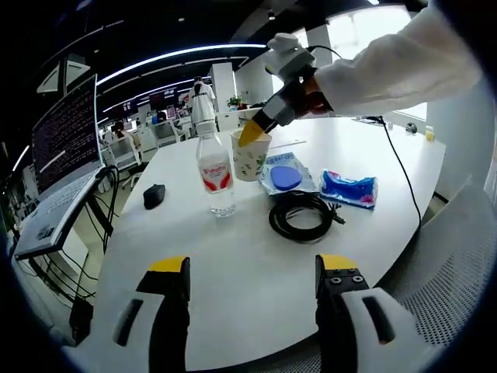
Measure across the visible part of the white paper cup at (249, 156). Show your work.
True size ≈ 5.3 cm
Edges: (233, 154), (264, 158)
Size in pixels = √((264 − 233)² + (158 − 154)²) = 31 px
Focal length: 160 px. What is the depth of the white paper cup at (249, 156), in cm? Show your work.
Distance from the camera = focal length × true size ÷ size in pixels = 160 × 5.3 ÷ 31 = 27.4 cm
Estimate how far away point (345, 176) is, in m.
0.391
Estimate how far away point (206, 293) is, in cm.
17.5
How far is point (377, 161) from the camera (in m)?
0.458
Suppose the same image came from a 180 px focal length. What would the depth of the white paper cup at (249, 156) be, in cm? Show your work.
Distance from the camera = focal length × true size ÷ size in pixels = 180 × 5.3 ÷ 31 = 30.8 cm
